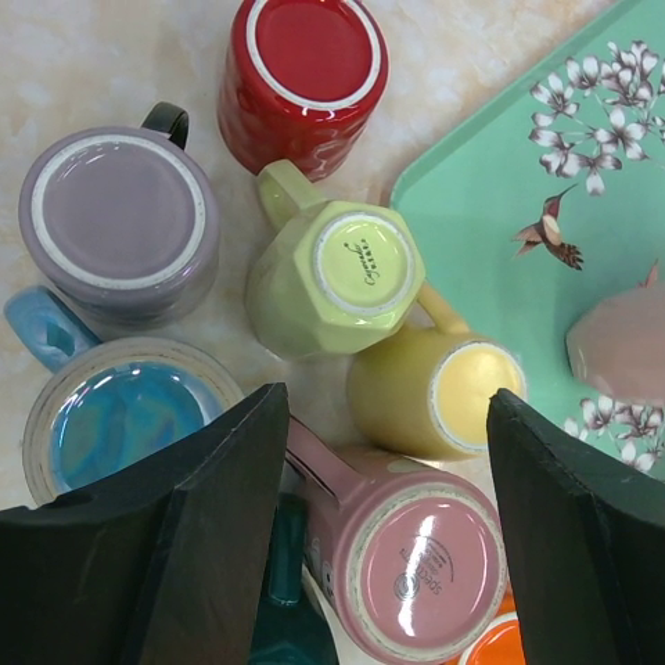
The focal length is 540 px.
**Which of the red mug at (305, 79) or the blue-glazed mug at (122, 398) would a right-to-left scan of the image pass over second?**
the blue-glazed mug

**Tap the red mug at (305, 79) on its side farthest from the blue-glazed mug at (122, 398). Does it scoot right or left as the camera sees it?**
left

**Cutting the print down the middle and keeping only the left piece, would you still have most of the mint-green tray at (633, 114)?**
no

